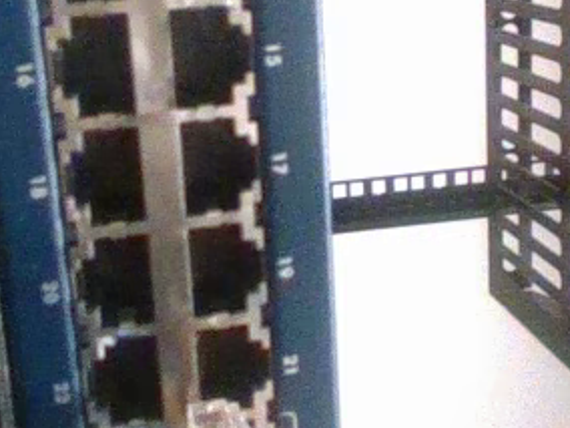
**Measure how far the spot at pixel (552, 240) and the port block located at (145, 171) are from each other. (Unit: inches)**
15.4

**Tell me the distance from the viewpoint to the blue network switch located at (292, 91). (Unit: inches)**
6.2

**Find the distance between the spot at pixel (422, 410) and the camera. (Unit: inches)**
108.4

**I want to know how far the port block located at (145, 171) is from the camera. (Unit: inches)**
6.2

**Which one is deeper in the image, the spot at pixel (121, 294) or the spot at pixel (538, 65)?**
spot at pixel (538, 65)

**How long would a straight line from the blue network switch located at (292, 91) to the spot at pixel (422, 410) be (inches)?**
104.5

**How far off is the spot at pixel (121, 294) from the spot at pixel (420, 19) (inches)?**
78.0

